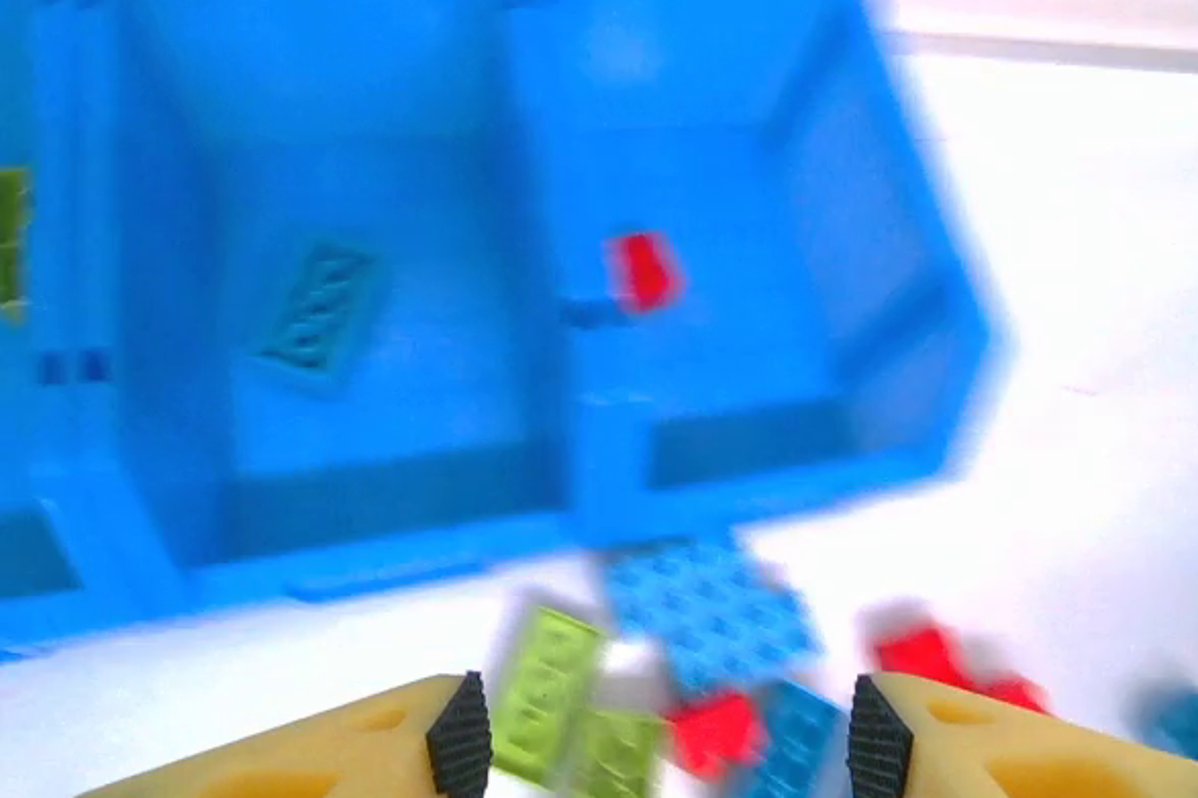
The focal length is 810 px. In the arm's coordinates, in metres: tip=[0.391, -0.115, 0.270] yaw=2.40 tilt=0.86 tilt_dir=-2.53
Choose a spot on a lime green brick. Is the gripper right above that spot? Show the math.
Lime green brick: at (545, 686)
Going straight down, the gripper lands at: (522, 736)
Error right in the image ≈ 0.009 m
Error up in the image ≈ 0.019 m
Image right, in the arm's axes = (cos(yaw), sin(yaw)) = (cos(2.40), sin(2.40)) = (-0.737, 0.675)
Image up, in the arm's axes = (-sin(yaw), cos(yaw)) = (-0.675, -0.737)
Move = error right · image right + error up · image up = 0.009 · (-0.737, 0.675) + 0.019 · (-0.675, -0.737) = (-0.019, -0.008) m
New position = tip + move = (0.391, -0.115) + (-0.019, -0.008) = (0.372, -0.123) m
Distance to move = √((-0.019)² + (-0.008)²) = 0.021 m
Lined up (within 0.02 m)? 0.021 ≥ 0.02, so no
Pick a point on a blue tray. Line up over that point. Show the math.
Blue tray: at (341, 160)
Going straight down, the gripper lands at: (522, 736)
Error right in the image ≈ -0.100 m
Error up in the image ≈ 0.257 m
Image right, in the arm's axes = (cos(yaw), sin(yaw)) = (cos(2.40), sin(2.40)) = (-0.737, 0.675)
Image up, in the arm's axes = (-sin(yaw), cos(yaw)) = (-0.675, -0.737)
Move = error right · image right + error up · image up = -0.100 · (-0.737, 0.675) + 0.257 · (-0.675, -0.737) = (-0.100, -0.257) m
New position = tip + move = (0.391, -0.115) + (-0.100, -0.257) = (0.291, -0.372) m
Distance to move = √((-0.100)² + (-0.257)²) = 0.276 m
Lined up to begin with (within 0.02 m)? 0.276 ≥ 0.02, so no
